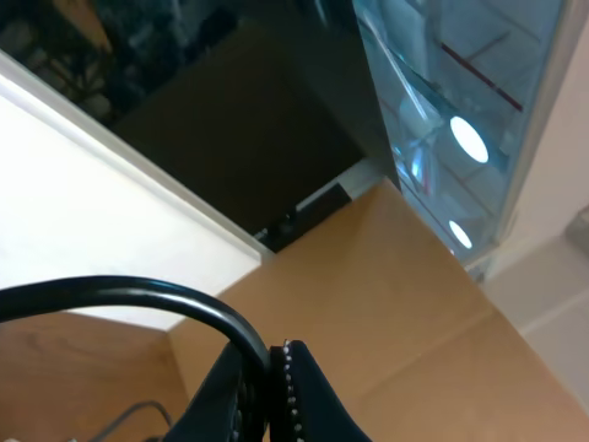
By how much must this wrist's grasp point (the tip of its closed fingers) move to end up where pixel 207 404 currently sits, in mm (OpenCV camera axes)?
(-6, -4, -31)

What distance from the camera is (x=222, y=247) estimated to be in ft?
3.140

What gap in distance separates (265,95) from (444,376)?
2.261ft

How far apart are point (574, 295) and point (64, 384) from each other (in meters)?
3.336

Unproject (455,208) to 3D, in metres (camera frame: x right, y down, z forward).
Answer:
(1.187, -0.096, 3.036)

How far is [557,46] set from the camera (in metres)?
1.089

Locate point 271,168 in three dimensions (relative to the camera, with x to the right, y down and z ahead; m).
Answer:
(-0.054, -0.121, 0.923)

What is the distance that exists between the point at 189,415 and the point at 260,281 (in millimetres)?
1060

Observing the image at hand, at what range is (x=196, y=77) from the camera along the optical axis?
637mm

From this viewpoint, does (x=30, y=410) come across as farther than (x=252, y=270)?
No

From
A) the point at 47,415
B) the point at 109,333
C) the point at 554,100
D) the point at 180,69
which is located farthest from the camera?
the point at 554,100

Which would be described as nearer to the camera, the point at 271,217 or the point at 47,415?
the point at 47,415

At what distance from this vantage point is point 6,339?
66.5cm

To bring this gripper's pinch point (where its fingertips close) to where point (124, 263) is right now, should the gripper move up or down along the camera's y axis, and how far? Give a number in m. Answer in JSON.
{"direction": "down", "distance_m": 0.055}

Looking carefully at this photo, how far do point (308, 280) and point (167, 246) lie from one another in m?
0.387

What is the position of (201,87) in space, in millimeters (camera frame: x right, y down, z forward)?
(-156, -223, 657)

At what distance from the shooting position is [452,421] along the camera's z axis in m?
0.838

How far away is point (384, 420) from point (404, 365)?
0.126 meters

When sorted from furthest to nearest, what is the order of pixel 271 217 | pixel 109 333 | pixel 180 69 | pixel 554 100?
pixel 554 100 > pixel 271 217 > pixel 109 333 > pixel 180 69

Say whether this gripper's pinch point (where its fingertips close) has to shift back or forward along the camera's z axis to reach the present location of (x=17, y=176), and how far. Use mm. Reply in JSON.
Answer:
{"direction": "forward", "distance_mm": 439}

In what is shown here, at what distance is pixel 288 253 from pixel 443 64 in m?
1.892

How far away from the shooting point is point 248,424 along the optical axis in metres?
0.076

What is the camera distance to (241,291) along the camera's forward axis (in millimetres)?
1120

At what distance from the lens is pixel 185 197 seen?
791 millimetres

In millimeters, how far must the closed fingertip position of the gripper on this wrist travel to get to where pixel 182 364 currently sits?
1127

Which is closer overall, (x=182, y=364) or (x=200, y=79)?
(x=200, y=79)

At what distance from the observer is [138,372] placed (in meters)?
0.936
